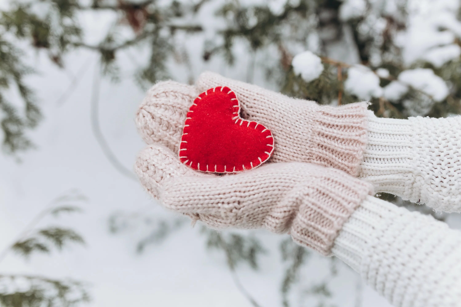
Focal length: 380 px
**Question:** is the red felt heart seen at (222, 135) thinner than 6 centimeters across
**Answer:** No.

**Question:** Distance from camera: which is greater, the clump of snow on branch seen at (425, 82) or the red felt heart seen at (222, 135)? Tell me briefly.
**Answer:** Probably the clump of snow on branch.

**Question:** How far from the clump of snow on branch seen at (425, 82) is the red felt heart seen at (222, 135)? Tell me briefly.
**Answer:** Just about 33.2 centimeters.

**Question:** The length of the clump of snow on branch seen at (425, 82) is what? Tell me briefly.
**Answer:** around 7.4 centimeters

